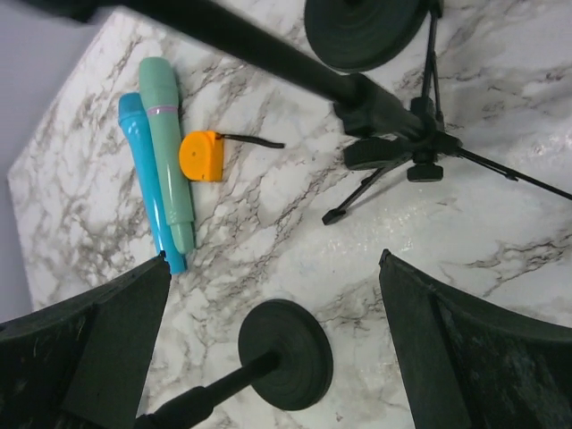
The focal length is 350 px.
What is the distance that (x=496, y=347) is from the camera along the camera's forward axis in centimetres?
6.7

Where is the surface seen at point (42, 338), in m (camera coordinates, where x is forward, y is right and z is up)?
(0.072, -0.051, -0.025)

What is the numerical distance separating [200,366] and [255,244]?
0.610ft

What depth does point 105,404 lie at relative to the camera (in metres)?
0.096

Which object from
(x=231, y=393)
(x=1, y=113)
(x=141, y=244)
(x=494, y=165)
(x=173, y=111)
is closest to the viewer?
(x=494, y=165)

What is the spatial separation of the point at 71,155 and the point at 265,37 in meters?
0.661

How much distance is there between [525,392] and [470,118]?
23.7cm

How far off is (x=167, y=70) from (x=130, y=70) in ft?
0.411

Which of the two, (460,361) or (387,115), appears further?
(387,115)

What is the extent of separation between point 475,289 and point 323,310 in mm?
134

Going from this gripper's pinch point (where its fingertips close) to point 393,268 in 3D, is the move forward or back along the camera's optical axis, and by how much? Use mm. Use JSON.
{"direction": "back", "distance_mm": 19}

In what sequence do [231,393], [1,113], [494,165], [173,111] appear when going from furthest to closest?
[1,113]
[173,111]
[231,393]
[494,165]

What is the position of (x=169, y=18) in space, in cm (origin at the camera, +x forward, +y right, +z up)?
(6.9, -2.4, 3.9)

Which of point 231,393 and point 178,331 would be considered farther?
point 178,331

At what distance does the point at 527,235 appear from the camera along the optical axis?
0.774ft

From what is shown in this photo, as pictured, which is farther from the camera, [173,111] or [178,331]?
[178,331]

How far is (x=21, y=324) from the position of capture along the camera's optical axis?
79 millimetres

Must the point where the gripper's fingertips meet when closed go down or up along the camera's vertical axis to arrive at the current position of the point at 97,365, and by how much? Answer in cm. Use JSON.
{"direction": "down", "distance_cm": 2.0}

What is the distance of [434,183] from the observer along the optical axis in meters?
0.269

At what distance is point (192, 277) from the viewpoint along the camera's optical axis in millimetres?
441

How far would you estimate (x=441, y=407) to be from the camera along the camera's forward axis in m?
0.091

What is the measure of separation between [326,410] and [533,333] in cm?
31.6

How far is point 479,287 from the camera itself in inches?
10.03

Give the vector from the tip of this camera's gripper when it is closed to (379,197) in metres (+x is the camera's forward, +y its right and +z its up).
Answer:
(0.147, 0.083, 0.036)

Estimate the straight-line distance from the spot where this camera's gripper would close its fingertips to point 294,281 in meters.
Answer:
0.207

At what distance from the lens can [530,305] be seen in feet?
0.776

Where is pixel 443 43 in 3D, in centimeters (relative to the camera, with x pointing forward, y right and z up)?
(26.2, 11.7, 13.0)
